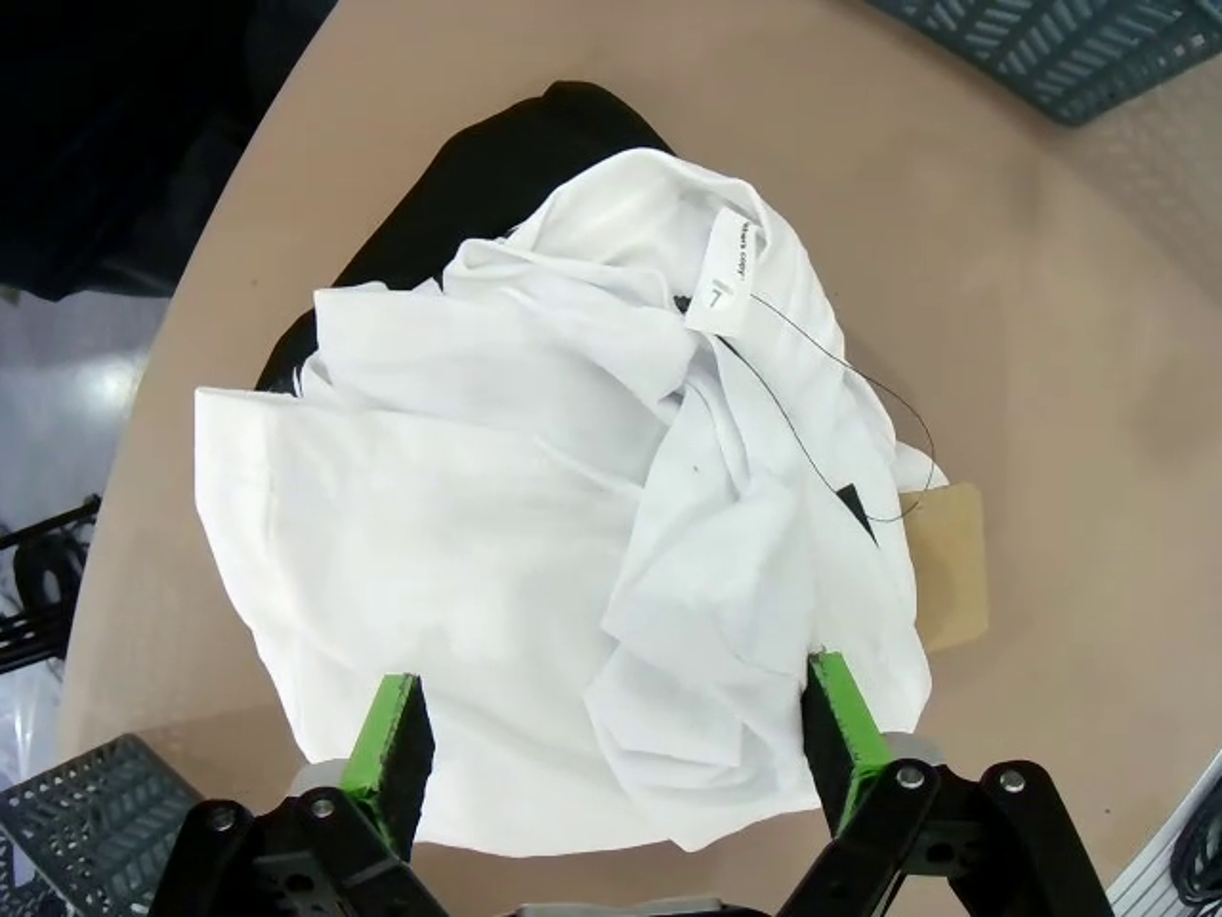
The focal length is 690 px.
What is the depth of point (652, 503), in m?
0.160
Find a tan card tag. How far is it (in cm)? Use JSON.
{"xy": [949, 562], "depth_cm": 20.5}
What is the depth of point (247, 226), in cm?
28.4
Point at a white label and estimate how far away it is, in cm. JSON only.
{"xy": [720, 289], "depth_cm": 17.1}
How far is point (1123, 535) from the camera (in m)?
0.245
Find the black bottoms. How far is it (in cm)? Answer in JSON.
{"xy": [516, 153], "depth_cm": 23.1}
